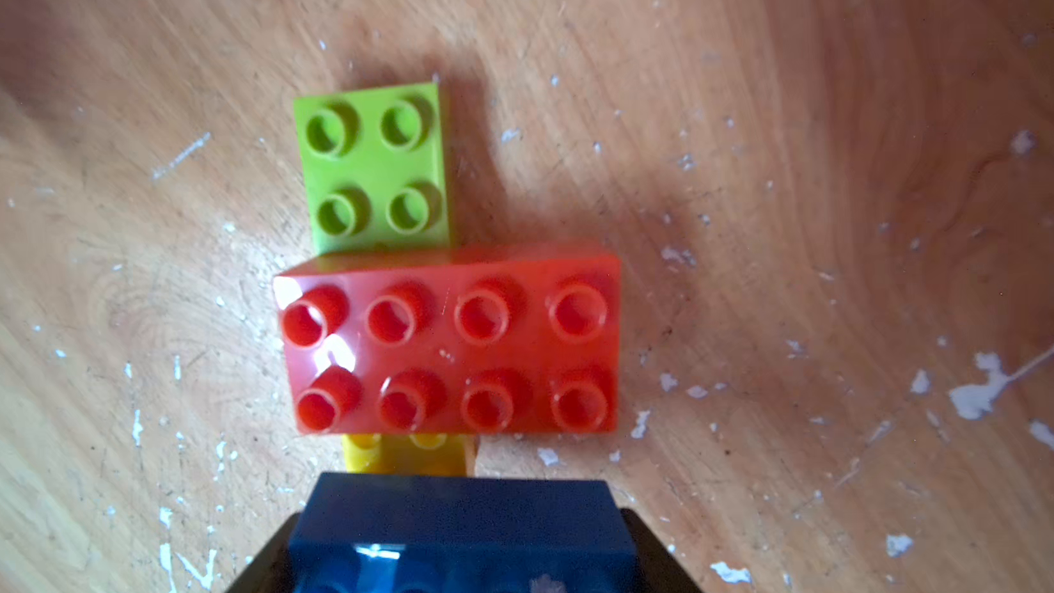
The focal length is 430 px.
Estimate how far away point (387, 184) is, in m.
0.093
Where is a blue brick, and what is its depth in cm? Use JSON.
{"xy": [439, 569], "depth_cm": 7.1}
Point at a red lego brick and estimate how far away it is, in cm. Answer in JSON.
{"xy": [439, 340], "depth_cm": 8.0}
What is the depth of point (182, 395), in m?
0.135
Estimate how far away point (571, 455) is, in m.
0.126
